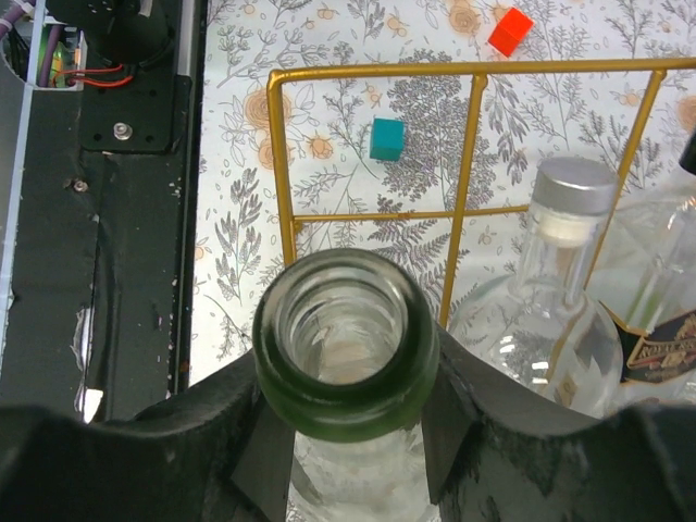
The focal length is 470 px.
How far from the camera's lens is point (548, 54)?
17.27 inches

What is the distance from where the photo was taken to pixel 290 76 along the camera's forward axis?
18.3 centimetres

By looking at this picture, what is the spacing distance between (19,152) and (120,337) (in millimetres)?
170

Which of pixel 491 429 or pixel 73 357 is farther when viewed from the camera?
pixel 73 357

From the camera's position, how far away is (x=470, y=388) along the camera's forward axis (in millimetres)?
84

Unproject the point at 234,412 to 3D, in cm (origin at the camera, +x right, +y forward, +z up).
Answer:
(-1.8, 7.6, -2.5)

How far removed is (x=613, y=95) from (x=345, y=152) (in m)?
0.27

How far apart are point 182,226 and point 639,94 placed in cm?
43.7

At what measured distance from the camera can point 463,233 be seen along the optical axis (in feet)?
1.31

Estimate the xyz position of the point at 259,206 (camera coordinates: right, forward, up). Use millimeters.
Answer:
(-72, 389, 45)

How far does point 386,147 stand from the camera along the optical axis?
15.04 inches

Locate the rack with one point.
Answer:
[464,141]

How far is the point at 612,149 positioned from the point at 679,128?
0.247ft

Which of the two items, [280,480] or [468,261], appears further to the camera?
[468,261]

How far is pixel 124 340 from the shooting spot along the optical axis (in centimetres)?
36.0

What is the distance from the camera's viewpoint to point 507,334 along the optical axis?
0.762ft

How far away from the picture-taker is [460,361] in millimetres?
100

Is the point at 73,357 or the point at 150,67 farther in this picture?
the point at 150,67
